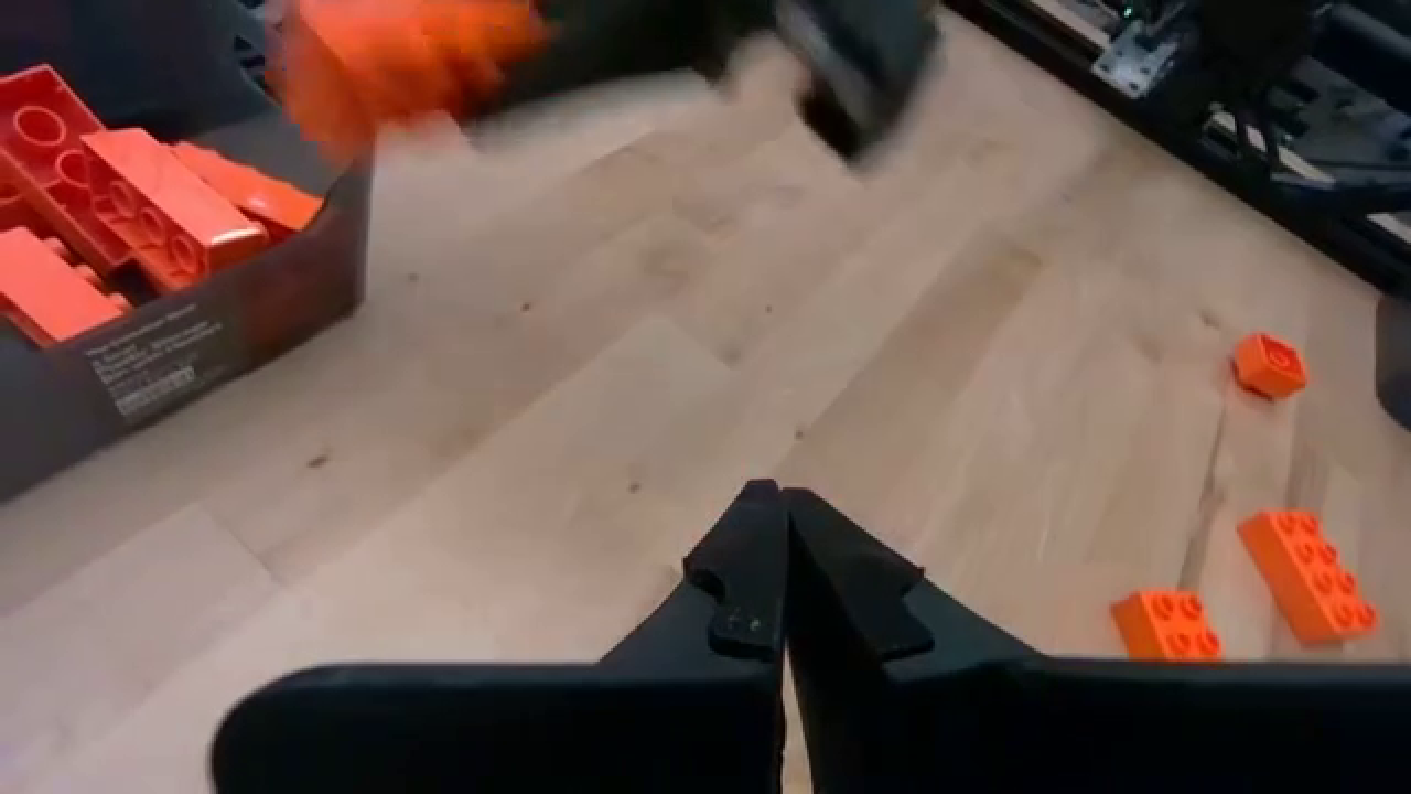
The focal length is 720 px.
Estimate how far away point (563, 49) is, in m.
0.18
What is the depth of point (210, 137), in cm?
32.6
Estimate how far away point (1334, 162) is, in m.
0.70
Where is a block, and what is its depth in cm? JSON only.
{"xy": [1330, 616], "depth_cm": 34.9}
